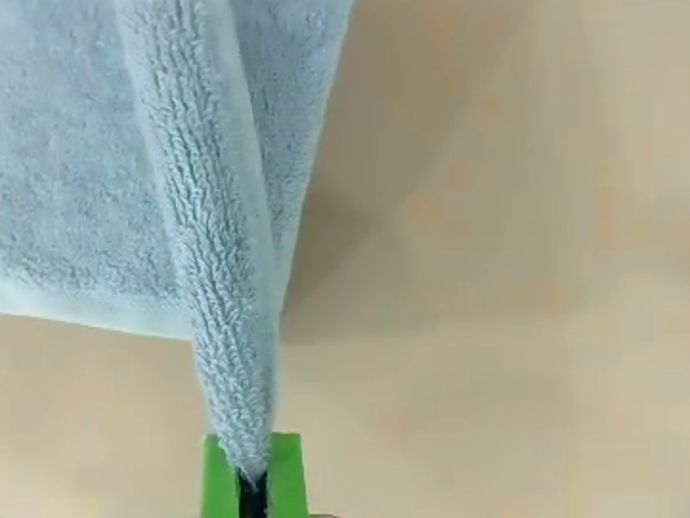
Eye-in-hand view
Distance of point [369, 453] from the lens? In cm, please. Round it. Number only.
30
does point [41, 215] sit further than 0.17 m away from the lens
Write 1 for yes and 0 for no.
1
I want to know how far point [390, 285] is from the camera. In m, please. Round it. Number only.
0.27
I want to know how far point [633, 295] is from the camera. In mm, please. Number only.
265
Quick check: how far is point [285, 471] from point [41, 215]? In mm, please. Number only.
196
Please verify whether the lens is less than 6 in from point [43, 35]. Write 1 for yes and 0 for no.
0
